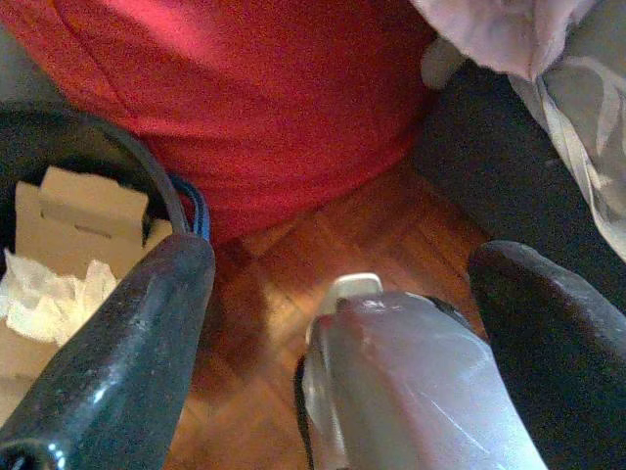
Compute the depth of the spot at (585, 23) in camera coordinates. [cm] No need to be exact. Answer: ~30 cm.
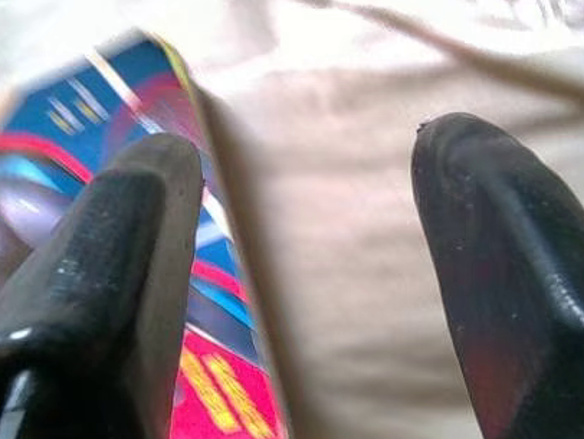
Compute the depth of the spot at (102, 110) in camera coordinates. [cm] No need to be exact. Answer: ~22 cm.
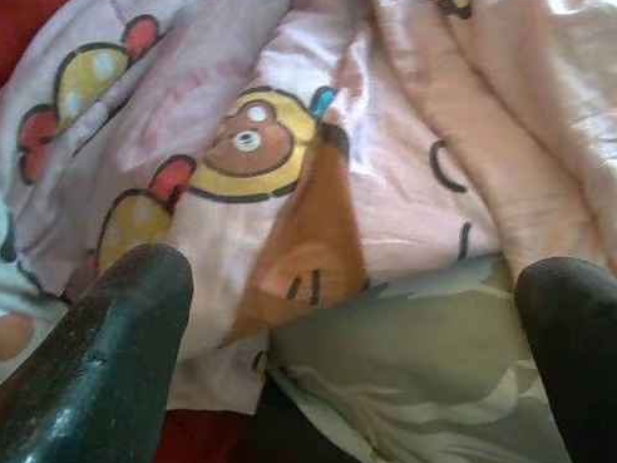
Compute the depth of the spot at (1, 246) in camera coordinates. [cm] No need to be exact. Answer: ~27 cm.
